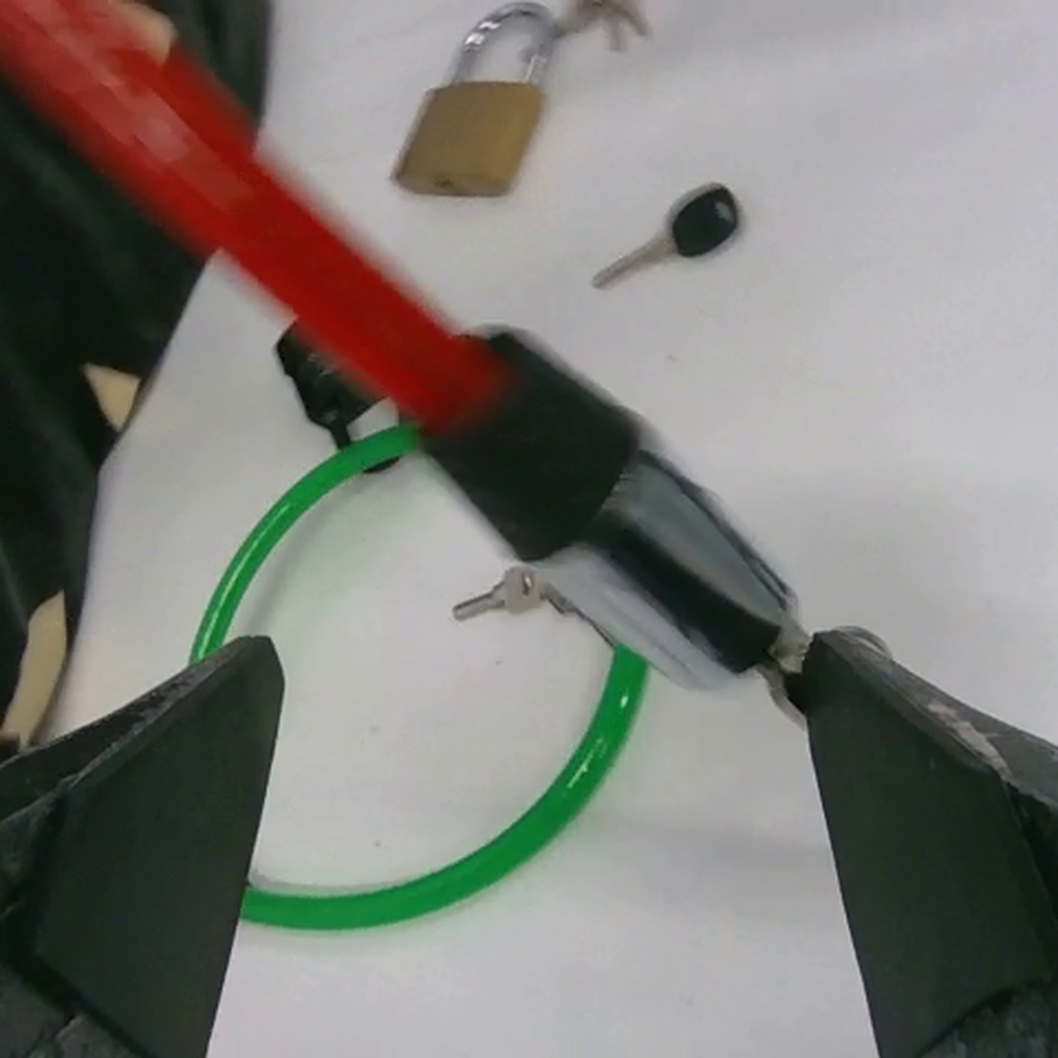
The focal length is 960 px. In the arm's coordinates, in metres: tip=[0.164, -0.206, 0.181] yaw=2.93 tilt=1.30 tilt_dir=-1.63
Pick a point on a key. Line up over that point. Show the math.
Key: pixel (706, 219)
Going straight down, the gripper lands at: (824, 771)
Error right in the image ≈ -0.017 m
Error up in the image ≈ 0.205 m
Image right, in the arm's axes = (cos(yaw), sin(yaw)) = (cos(2.93), sin(2.93)) = (-0.978, 0.210)
Image up, in the arm's axes = (-sin(yaw), cos(yaw)) = (-0.210, -0.978)
Move = error right × image right + error up × image up = -0.017 × (-0.978, 0.210) + 0.205 × (-0.210, -0.978) = (-0.026, -0.204) m
Goal = tip + move = (0.164, -0.206) + (-0.026, -0.204) = (0.138, -0.410) m
Length of the move = √((-0.026)² + (-0.204)²) = 0.206 m
Lined up to begin with (within 0.02 m)? 0.206 ≥ 0.02, so no
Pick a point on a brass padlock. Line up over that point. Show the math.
Brass padlock: pixel (466, 148)
Going straight down, the gripper lands at: (824, 771)
Error right in the image ≈ -0.123 m
Error up in the image ≈ 0.280 m
Image right, in the arm's axes = (cos(yaw), sin(yaw)) = (cos(2.93), sin(2.93)) = (-0.978, 0.210)
Image up, in the arm's axes = (-sin(yaw), cos(yaw)) = (-0.210, -0.978)
Move = error right × image right + error up × image up = -0.123 × (-0.978, 0.210) + 0.280 × (-0.210, -0.978) = (0.061, -0.300) m
Goal = tip + move = (0.164, -0.206) + (0.061, -0.300) = (0.225, -0.506) m
Length of the move = √(0.061² + (-0.300)²) = 0.306 m
Lined up to begin with (within 0.02 m)? 0.306 ≥ 0.02, so no
